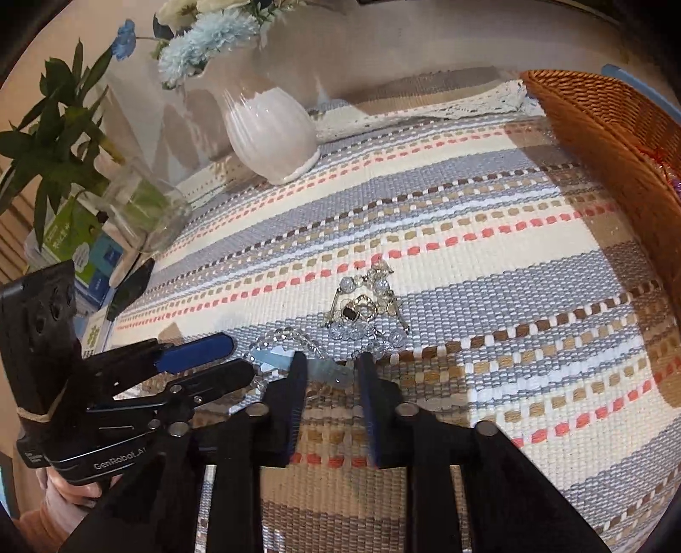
Relative to the camera, the point at 433,433 sits at a depth of 6.6 centimeters.
The point at 196,235 appears at a camera distance of 33.4 centimeters.
The Euclidean distance from the point at 204,152 to the point at 273,287 measures 34.5 centimeters.
The z-distance from the camera to the point at 273,287 is 20.1 centimeters.
The depth of the point at 126,168 is 27.1 centimeters.
